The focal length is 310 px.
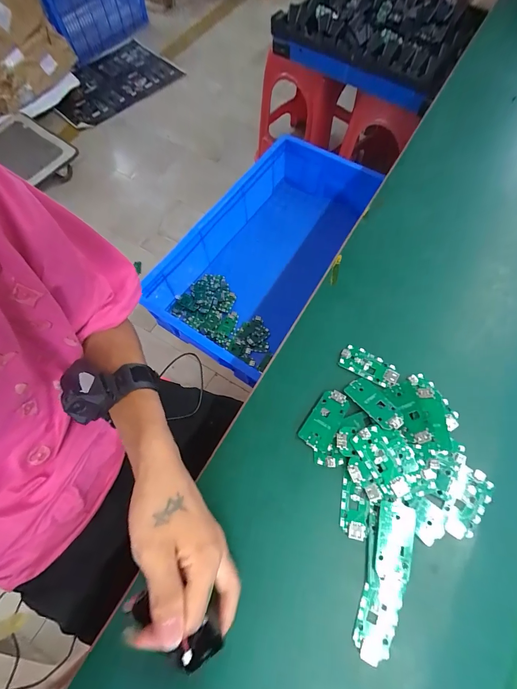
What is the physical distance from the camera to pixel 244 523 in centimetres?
31.3

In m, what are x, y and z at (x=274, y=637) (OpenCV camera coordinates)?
(0.014, 0.257, 0.272)

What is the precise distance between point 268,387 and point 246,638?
0.226 metres

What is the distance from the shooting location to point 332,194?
1007 mm

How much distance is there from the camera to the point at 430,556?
0.913ft

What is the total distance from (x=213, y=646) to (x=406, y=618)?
16.1 centimetres

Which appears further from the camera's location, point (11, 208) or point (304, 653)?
point (304, 653)

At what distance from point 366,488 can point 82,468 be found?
0.323 m

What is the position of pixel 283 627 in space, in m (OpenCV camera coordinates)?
(0.022, 0.250, 0.275)

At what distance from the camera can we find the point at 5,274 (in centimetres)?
22.7

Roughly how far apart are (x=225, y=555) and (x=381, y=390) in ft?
0.729

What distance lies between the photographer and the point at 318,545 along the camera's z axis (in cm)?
29.5

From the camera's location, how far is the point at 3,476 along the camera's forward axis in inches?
13.16

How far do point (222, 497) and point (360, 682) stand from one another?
180mm

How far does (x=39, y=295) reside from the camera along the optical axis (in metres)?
0.255

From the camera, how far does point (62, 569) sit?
41.6 centimetres

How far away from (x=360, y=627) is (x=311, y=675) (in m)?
0.055

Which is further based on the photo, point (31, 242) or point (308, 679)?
point (308, 679)

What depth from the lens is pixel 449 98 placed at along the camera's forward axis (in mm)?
501

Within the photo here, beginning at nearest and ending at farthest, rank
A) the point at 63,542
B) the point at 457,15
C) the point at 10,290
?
1. the point at 10,290
2. the point at 63,542
3. the point at 457,15

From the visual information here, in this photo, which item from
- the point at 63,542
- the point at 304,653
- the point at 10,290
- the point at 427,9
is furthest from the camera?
the point at 427,9

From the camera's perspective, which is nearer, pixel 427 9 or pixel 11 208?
pixel 11 208

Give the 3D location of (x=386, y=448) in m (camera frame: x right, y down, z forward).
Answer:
(0.125, 0.102, 0.305)
